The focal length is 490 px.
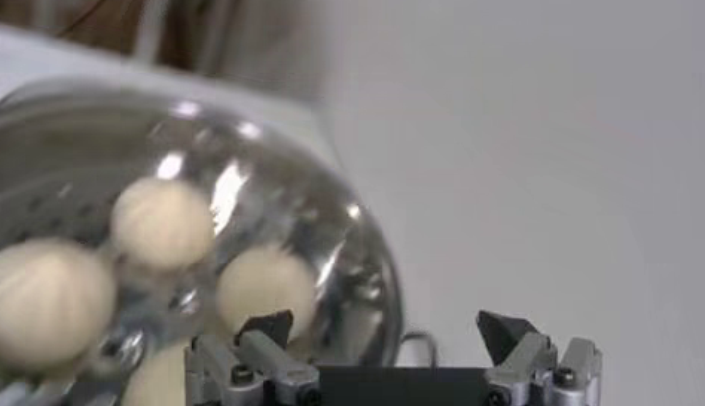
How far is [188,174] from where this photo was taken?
43.9cm

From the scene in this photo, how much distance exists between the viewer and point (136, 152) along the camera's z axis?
0.410m

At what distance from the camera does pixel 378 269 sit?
366 millimetres

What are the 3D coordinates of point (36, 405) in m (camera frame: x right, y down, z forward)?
(-0.172, 0.110, 0.266)

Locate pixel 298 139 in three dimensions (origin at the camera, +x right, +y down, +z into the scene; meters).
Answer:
(-0.095, -0.112, 0.862)

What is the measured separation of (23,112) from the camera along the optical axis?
322 mm

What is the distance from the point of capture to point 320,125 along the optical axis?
931mm

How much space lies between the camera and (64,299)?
0.892 feet

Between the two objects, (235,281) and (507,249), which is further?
(507,249)

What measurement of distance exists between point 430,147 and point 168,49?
1.380 m

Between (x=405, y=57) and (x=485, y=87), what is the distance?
0.195m

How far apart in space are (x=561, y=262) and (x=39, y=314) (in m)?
0.423

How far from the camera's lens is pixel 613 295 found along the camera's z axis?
416 millimetres

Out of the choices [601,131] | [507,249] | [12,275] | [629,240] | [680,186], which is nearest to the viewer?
[12,275]

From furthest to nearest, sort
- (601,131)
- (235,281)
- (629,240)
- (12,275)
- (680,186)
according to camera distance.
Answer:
(601,131)
(629,240)
(680,186)
(235,281)
(12,275)

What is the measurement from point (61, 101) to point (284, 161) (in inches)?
6.69

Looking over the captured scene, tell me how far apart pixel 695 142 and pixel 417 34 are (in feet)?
1.442

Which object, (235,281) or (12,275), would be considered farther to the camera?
(235,281)

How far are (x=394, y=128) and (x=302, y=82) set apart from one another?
393 mm

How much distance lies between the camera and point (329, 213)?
41.1cm

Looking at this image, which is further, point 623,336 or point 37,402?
point 623,336

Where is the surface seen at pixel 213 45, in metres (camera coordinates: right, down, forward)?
(-0.475, -0.539, 1.676)

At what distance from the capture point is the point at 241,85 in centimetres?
143.2
